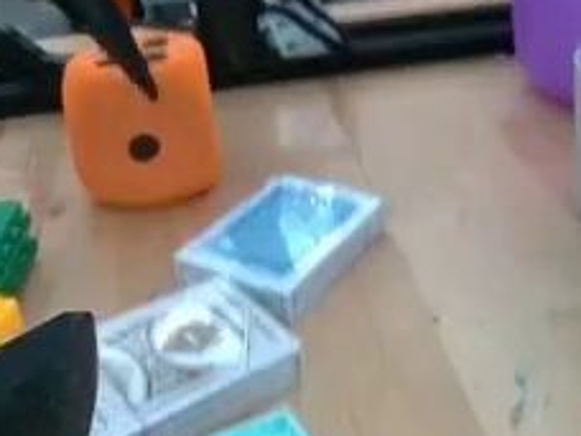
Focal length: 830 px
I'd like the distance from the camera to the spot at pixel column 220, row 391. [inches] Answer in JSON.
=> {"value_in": 12.4}
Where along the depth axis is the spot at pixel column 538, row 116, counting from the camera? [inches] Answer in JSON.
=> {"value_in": 21.1}
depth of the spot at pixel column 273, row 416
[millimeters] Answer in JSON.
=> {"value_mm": 302}
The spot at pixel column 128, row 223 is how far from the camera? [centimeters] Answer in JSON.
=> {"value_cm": 45.9}
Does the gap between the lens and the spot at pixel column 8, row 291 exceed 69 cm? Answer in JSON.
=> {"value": false}
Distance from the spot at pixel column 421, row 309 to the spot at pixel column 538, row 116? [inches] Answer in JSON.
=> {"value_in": 8.7}
